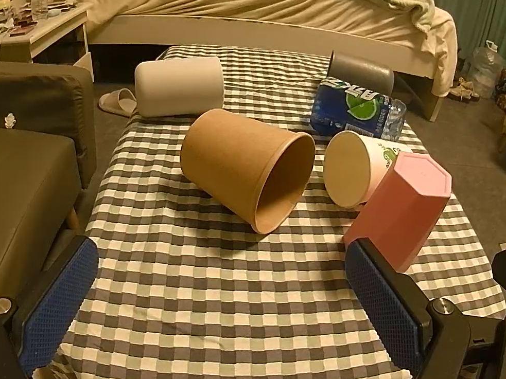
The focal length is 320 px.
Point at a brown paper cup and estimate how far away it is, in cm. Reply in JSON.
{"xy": [248, 166], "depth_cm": 22.1}
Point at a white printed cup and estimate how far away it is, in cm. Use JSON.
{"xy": [356, 166], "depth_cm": 26.3}
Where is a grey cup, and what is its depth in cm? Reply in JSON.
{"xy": [361, 69], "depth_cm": 42.3}
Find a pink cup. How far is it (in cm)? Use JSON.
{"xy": [400, 210], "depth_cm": 18.8}
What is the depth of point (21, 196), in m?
0.529
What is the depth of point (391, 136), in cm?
32.6
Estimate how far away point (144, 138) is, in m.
0.351
